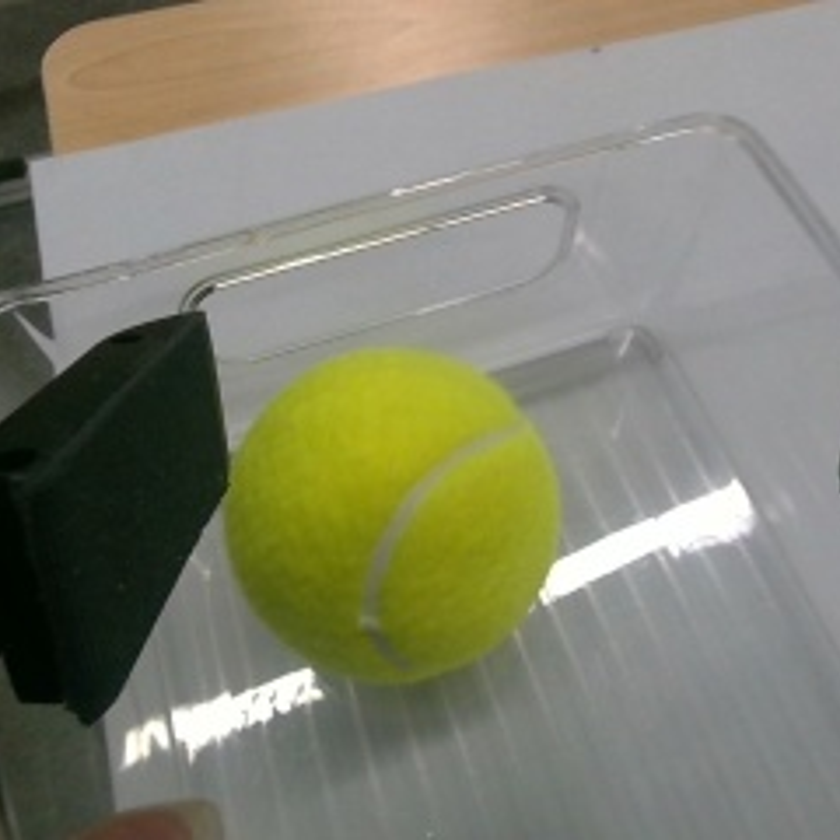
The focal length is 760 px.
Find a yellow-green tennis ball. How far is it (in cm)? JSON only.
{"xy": [390, 505], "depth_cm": 13.9}
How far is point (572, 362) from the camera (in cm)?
21.8
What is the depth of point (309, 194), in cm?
24.9
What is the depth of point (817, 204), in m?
0.252
